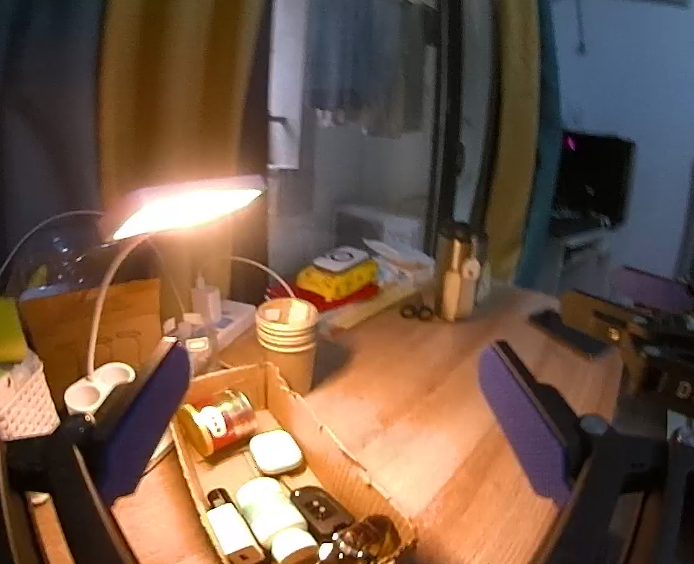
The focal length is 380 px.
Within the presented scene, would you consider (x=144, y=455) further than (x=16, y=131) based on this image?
No

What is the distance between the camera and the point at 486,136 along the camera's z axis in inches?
48.33

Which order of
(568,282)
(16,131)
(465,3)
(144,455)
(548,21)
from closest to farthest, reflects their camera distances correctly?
(144,455)
(16,131)
(548,21)
(465,3)
(568,282)

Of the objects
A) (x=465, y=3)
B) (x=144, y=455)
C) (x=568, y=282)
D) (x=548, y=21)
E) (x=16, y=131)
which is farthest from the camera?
(x=568, y=282)

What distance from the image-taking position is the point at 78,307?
30.9 centimetres

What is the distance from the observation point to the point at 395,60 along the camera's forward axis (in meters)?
1.250

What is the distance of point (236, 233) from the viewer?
68.7 cm

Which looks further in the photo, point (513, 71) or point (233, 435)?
point (513, 71)

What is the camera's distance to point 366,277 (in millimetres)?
685

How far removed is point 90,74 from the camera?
30.2cm

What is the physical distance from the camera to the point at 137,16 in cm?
32.3

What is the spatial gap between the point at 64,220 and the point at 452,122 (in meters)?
1.200

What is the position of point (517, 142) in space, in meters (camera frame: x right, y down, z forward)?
(0.594, -0.466, 1.153)

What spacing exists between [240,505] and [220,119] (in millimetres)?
474

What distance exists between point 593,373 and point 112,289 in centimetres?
64.1

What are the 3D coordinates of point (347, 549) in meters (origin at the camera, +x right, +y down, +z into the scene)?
(0.002, 0.177, 0.204)

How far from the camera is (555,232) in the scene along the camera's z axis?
1287 millimetres

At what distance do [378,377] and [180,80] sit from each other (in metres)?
0.476

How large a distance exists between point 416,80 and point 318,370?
128.6 cm

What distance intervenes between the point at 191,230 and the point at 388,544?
0.472 m

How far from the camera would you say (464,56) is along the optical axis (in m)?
1.179

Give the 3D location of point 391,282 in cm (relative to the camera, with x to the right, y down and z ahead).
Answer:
(8.8, 0.1, 75.7)
